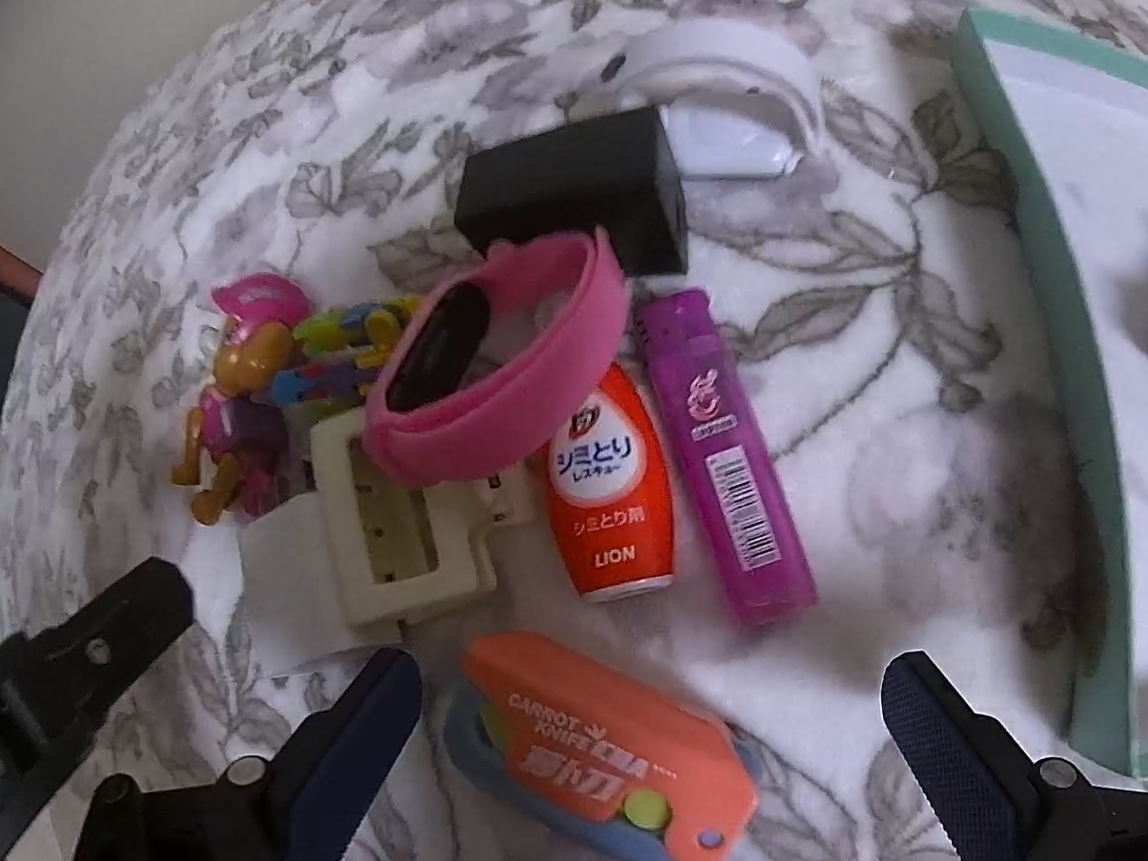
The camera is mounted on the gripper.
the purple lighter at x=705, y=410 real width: 2.0 centimeters
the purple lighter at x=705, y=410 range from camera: 12.3 centimeters
